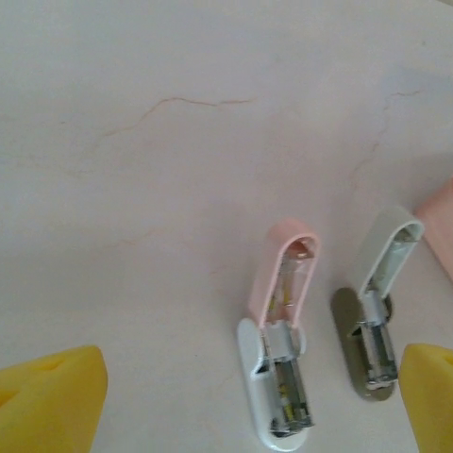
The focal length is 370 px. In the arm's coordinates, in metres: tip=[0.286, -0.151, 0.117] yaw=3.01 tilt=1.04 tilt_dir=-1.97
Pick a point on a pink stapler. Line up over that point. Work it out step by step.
Pink stapler: at (270, 335)
Where the gripper would land: (165, 401)
Error right in the image ~ 0.045 m
Error up in the image ~ 0.030 m
Image right, in the arm's axes = (cos(yaw), sin(yaw)) = (cos(3.01), sin(3.01)) = (-0.991, 0.131)
Image up, in the arm's axes = (-sin(yaw), cos(yaw)) = (-0.131, -0.991)
Move = error right * image right + error up * image up = 0.045 * (-0.991, 0.131) + 0.030 * (-0.131, -0.991) = (-0.049, -0.024) m
New position = tip + move = (0.286, -0.151) + (-0.049, -0.024) = (0.237, -0.175) m
Length of the move = sqrt((-0.049)**2 + (-0.024)**2) = 0.055 m
Lined up already (within 0.02 m)? 0.055 >= 0.02, so no
